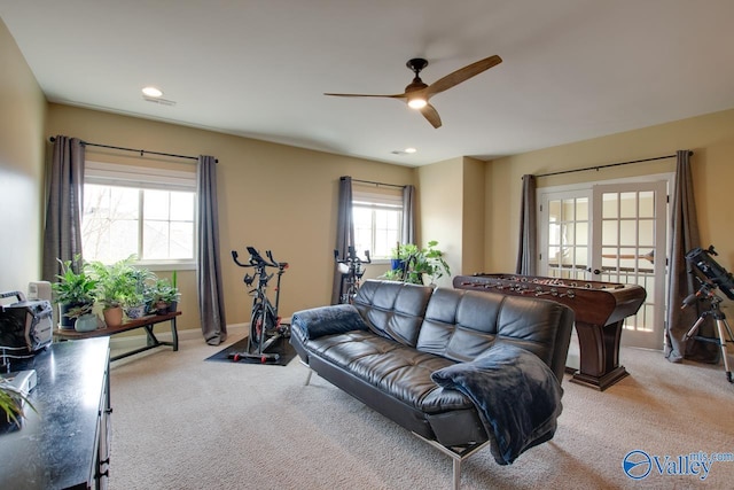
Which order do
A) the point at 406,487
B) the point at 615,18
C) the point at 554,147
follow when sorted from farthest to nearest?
the point at 554,147 > the point at 615,18 > the point at 406,487

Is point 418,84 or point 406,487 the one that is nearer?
point 406,487

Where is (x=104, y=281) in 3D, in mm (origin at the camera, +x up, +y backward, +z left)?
(-355, -3439, 2537)

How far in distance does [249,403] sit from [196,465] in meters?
0.72

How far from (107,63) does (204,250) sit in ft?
6.84

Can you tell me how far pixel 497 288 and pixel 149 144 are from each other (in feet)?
13.8

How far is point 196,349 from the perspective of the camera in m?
3.92

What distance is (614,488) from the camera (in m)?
1.80

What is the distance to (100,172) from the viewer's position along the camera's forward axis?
3.83 metres

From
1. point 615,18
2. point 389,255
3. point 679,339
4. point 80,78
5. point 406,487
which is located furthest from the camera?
point 389,255

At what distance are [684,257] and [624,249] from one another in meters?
0.58

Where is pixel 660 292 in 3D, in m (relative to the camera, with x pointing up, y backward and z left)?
(-0.55, -4.14, -3.42)

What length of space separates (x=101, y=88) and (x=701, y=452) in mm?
5294

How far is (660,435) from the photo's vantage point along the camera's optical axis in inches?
90.2

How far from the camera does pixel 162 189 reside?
4.21m

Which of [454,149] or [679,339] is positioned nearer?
[679,339]

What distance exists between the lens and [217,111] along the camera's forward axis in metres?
3.82

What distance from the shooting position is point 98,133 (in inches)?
150

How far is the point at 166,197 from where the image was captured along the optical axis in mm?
4297

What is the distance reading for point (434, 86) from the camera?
2.48 metres

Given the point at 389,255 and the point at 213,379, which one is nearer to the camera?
the point at 213,379

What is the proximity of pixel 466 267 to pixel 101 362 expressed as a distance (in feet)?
16.1

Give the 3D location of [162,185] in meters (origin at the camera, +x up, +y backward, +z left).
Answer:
(0.70, -4.20, 2.42)
